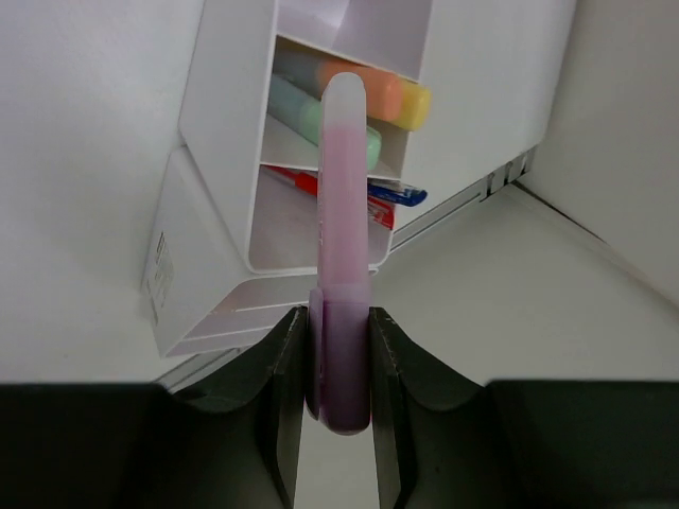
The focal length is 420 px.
What is the true 3D distance from the spot at pixel [65, 54] to the spot at pixel [377, 138]?
~7 inches
What is the true 3D distance from the spot at pixel [661, 265] to the spot at pixel [82, 260]?
~22 inches
What is the true 3D distance from the spot at pixel [564, 455] to the spot at pixel [647, 335]?
~22 inches
Range to the spot at pixel [82, 260]?
12 inches or so.
Could you estimate how far the spot at pixel [661, 265] is from the camera?
Roughly 18 inches.
Does the spot at pixel [647, 335] lie beyond 8 inches of the camera? (Y/N)
Y
Of the two, the spot at pixel [564, 455] and the spot at pixel [166, 74], which is closest to the camera?
It looks like the spot at pixel [564, 455] is nearer.
